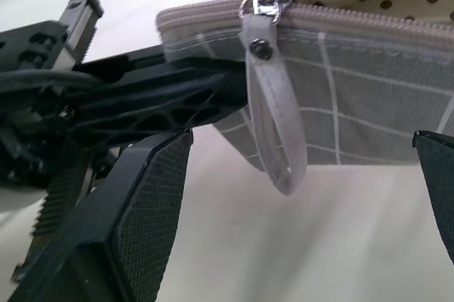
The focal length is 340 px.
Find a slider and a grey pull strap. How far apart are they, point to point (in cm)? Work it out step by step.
Slider: pixel (266, 2), depth: about 9.9 cm
Grey pull strap: pixel (277, 122), depth: about 11.1 cm
Gap across the image: about 3.6 cm
Depth gap = 11.1 - 9.9 = 1.2 cm
Total distance = sqrt(gap across the image^2 + depth gap^2) = sqrt(3.6^2 + 1.2^2) = 3.8 cm
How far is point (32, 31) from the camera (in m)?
0.126
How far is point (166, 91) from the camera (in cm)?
11.8
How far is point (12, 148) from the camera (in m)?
0.118
